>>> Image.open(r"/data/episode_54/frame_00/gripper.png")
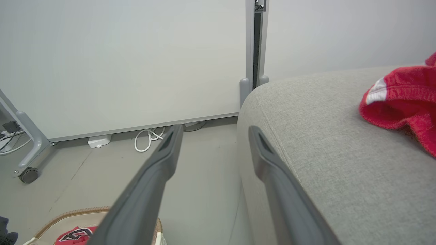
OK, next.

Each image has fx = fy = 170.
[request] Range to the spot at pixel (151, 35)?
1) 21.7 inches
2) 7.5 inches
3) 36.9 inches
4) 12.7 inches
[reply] 1) 21.7 inches
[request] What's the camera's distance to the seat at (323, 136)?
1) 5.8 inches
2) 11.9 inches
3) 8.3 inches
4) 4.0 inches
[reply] 3) 8.3 inches
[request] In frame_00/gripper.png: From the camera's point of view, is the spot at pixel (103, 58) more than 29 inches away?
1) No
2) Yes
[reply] 1) No
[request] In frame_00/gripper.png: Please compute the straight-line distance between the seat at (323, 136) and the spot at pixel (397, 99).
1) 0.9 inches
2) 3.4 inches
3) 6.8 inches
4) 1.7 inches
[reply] 2) 3.4 inches
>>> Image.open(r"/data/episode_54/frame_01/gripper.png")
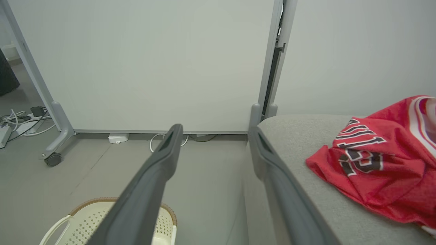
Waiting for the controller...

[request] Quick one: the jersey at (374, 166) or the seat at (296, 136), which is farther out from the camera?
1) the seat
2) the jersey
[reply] 1) the seat
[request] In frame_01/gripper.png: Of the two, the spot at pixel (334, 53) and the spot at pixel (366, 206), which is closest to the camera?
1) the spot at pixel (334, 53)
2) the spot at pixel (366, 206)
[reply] 2) the spot at pixel (366, 206)
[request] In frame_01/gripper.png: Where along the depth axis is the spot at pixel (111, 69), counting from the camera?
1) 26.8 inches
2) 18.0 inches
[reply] 1) 26.8 inches
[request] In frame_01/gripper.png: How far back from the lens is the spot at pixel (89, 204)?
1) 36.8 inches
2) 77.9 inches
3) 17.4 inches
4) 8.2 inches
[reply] 3) 17.4 inches
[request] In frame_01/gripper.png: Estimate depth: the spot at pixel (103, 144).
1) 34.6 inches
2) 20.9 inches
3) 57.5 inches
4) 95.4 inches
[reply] 1) 34.6 inches
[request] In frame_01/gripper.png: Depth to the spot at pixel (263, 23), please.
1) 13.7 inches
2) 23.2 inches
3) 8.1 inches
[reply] 2) 23.2 inches
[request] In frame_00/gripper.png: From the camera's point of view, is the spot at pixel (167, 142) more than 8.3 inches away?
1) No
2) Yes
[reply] 1) No
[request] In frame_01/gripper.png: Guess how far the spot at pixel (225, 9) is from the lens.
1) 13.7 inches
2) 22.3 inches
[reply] 2) 22.3 inches
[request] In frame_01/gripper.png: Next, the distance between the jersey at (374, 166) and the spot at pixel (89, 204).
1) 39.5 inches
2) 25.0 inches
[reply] 2) 25.0 inches
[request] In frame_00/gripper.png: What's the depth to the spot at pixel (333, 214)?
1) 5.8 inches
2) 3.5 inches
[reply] 1) 5.8 inches
